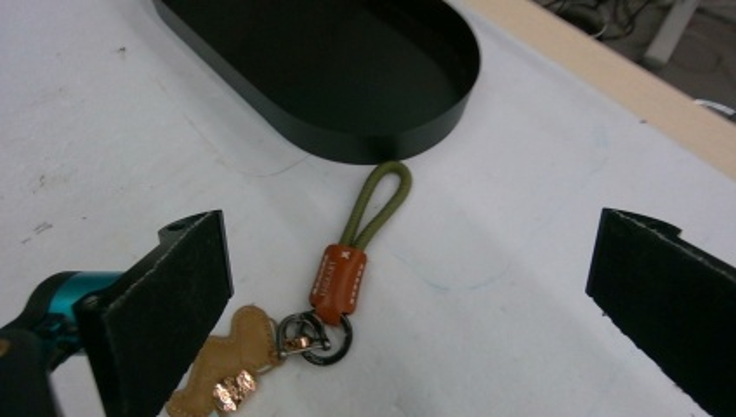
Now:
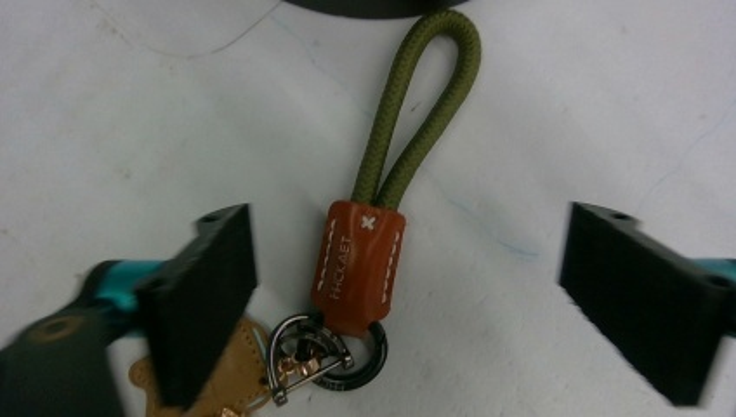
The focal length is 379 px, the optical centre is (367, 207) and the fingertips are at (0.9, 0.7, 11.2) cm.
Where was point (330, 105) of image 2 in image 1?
[331, 203]
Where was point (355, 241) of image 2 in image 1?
[337, 264]
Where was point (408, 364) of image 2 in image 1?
[366, 354]
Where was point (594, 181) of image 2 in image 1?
[480, 249]
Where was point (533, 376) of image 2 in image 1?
[449, 368]
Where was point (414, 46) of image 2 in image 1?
[375, 175]
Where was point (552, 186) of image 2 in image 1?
[456, 251]
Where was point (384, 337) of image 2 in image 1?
[351, 331]
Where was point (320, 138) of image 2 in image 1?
[323, 218]
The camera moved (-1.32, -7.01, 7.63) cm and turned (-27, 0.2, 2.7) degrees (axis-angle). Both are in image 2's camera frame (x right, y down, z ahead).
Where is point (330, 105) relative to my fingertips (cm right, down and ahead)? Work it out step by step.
In image 1: (331, 203)
Lens distortion: small
With the camera's turn undone = (331, 203) rotated by (27, -0.2, -2.7) degrees = (320, 11)
Parallax in y = 11 − 105 = -94 px
Pixels from centre = 11 − 207 = -196 px
Depth = (focal length × move down − pixels from centre × move ahead) ÷ parallax = (379 × (-7.01) − (-196) × 7.63) ÷ (-94) = (-2656.79 − (-1495.48)) ÷ (-94) = -1161.31 ÷ (-94) = 12.4 cm
Right of the camera = (x − centre x) × depth ÷ focal length = (330 − 367) × 12.4 ÷ 379 = -1.2 cm
Down from the camera = (y − centre y) × depth ÷ focal length = (105 − 207) × 12.4 ÷ 379 = -3.3 cm
Offset = (right, down, depth) − fingertips = (-1.2, -3.3, 12.4) − (0.9, 0.7, 11.2) = (-2.1, -4.0, 1.2) cm
If I closed now, would that point be between the fingertips? no
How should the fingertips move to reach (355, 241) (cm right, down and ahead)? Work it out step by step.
In image 1: (337, 264)
Lens distortion: small
With the camera's turn undone = (337, 264) rotated by (27, -0.2, -2.7) degrees = (333, 82)
Parallax in y = 82 − 241 = -159 px
Pixels from centre = 82 − 207 = -125 px
Depth = (focal length × move down − pixels from centre × move ahead) ÷ parallax = (379 × (-7.01) − (-125) × 7.63) ÷ (-159) = (-2656.79 − (-953.75)) ÷ (-159) = -1703.04 ÷ (-159) = 10.7 cm
Right of the camera = (x − centre x) × depth ÷ focal length = (355 − 367) × 10.7 ÷ 379 = -0.3 cm
Down from the camera = (y − centre y) × depth ÷ focal length = (241 − 207) × 10.7 ÷ 379 = 1.0 cm
Offset = (right, down, depth) − fingertips = (-0.3, 1.0, 10.7) − (0.9, 0.7, 11.2) = (-1.2, 0.3, -0.5) cm
If I closed now, would that point be between the fingertips? yes
